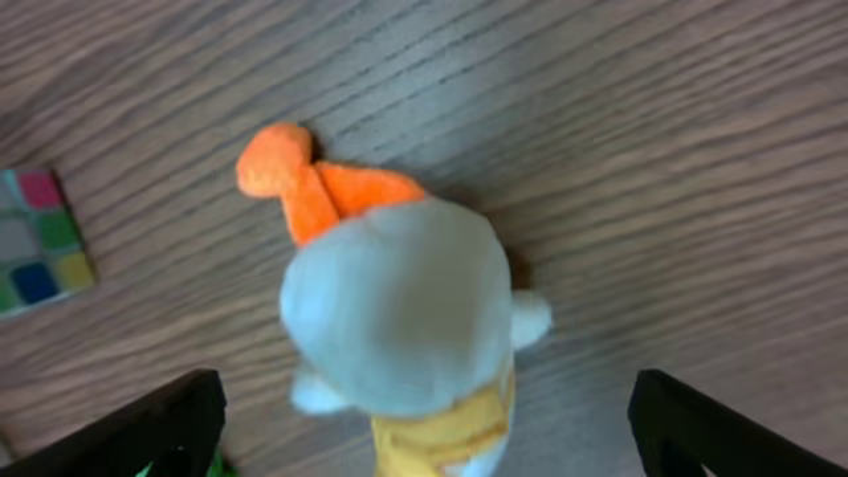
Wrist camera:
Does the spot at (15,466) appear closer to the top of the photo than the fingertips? no
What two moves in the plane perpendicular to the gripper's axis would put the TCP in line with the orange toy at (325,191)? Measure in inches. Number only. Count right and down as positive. [-1.5, -0.7]
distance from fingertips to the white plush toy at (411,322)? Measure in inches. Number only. 1.2
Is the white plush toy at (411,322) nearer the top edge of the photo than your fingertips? yes
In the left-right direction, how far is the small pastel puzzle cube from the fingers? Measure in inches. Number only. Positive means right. -6.1
